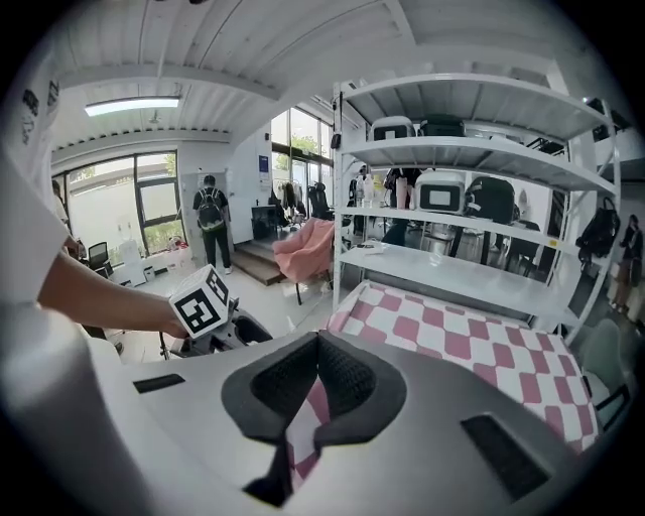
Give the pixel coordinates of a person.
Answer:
(212, 222)

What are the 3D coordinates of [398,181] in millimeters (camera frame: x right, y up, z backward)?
(683, 646, -1175)

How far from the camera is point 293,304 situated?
5.431ft

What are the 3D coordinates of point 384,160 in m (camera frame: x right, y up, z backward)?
(0.555, 0.824, -1.142)

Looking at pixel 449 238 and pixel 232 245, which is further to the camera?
pixel 232 245

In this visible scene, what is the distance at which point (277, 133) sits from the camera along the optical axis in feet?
13.091

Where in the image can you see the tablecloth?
(474, 343)

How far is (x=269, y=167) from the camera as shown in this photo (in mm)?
3928

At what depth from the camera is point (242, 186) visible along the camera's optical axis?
3.402 metres

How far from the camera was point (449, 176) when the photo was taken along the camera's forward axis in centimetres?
66.3

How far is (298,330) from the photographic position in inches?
51.04

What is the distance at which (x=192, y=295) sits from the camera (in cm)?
16.6

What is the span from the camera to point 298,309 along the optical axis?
157.4 centimetres

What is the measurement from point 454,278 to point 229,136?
4.709 m

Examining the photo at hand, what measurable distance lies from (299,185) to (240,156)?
81.50 inches

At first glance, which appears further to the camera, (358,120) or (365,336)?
(358,120)

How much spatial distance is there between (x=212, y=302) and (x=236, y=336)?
0.253 ft

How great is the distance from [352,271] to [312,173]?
4.863 meters

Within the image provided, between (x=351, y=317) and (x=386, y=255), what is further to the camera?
(x=386, y=255)
